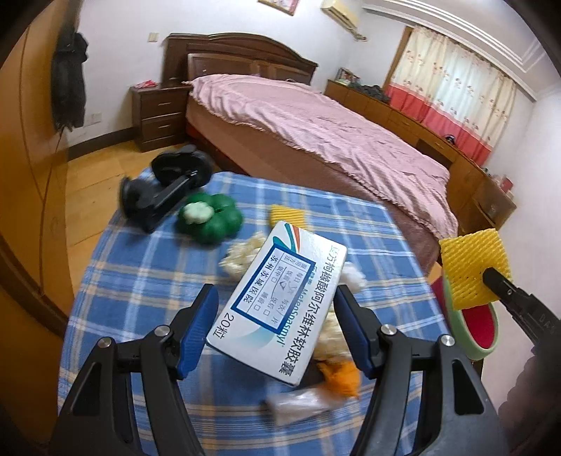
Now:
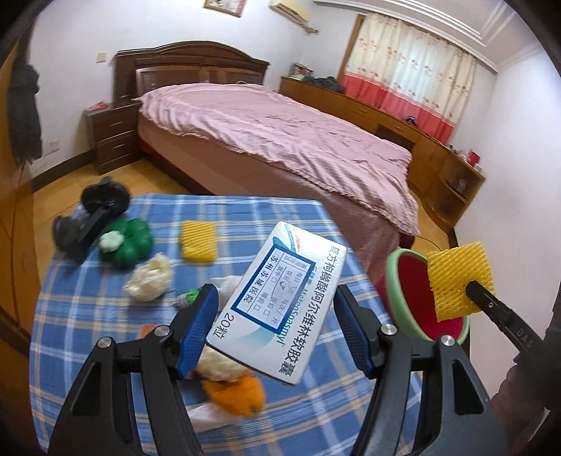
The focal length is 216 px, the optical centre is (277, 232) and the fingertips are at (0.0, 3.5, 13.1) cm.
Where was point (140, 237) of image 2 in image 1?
[229, 213]
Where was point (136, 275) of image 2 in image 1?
[234, 251]
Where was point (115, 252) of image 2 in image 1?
[202, 225]
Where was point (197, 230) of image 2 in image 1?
[287, 215]
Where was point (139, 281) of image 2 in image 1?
[237, 258]
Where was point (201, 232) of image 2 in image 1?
[290, 218]
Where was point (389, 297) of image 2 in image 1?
[446, 305]
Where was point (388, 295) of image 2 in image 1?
[446, 304]
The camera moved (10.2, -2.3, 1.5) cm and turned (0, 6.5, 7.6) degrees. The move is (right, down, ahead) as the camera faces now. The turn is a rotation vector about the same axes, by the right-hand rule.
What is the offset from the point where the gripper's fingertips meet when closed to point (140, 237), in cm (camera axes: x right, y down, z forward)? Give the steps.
Same point in image 1: (229, 213)
Lens distortion: too large to triangulate
Depth by eye ≈ 27.7 cm
Right of the camera ≈ -20.7 cm
Down from the camera ≈ 0.8 cm
From the fingertips = (right, down, depth) − fingertips = (-20.7, 0.8, 27.7) − (0.0, 3.5, 13.1) = (-20.7, -2.7, 14.6) cm
Between the fingers? no
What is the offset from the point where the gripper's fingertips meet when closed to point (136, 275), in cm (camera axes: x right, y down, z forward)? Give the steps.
Same point in image 1: (234, 251)
Lens distortion: too large to triangulate
Depth by eye ≈ 21.6 cm
Right of the camera ≈ -17.0 cm
Down from the camera ≈ 5.2 cm
From the fingertips = (right, down, depth) − fingertips = (-17.0, 5.2, 21.6) − (0.0, 3.5, 13.1) = (-17.0, 1.7, 8.5) cm
Between the fingers? no
